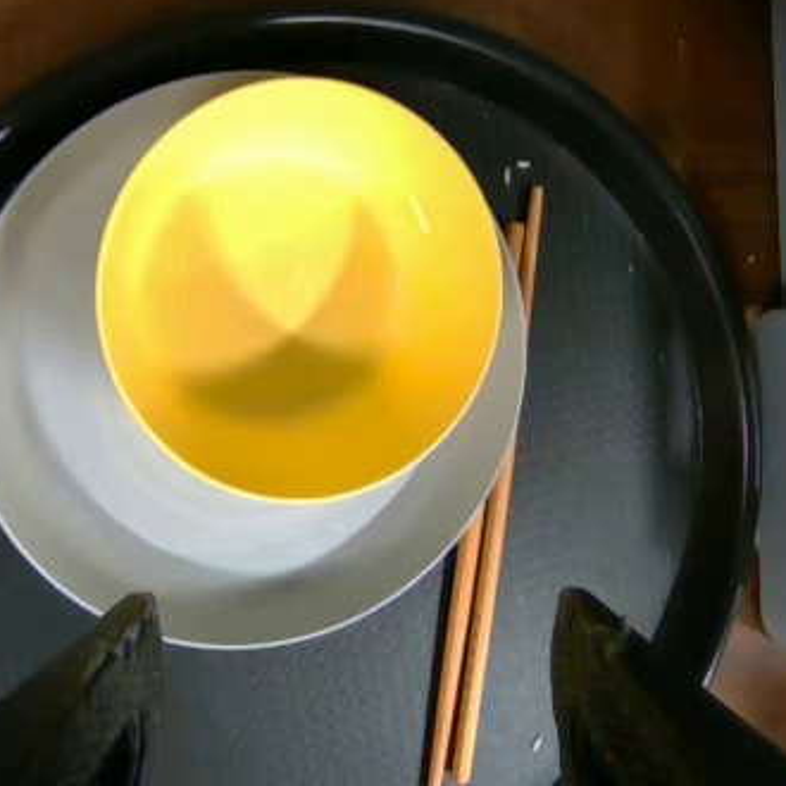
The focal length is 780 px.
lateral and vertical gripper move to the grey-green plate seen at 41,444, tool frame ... 10.0 centimeters to the left, then 5.8 centimeters down
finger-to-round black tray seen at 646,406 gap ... 26.8 centimeters
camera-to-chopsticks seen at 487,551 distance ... 30.8 centimeters
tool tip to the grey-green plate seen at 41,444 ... 17.7 centimeters
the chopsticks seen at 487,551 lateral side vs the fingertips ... right
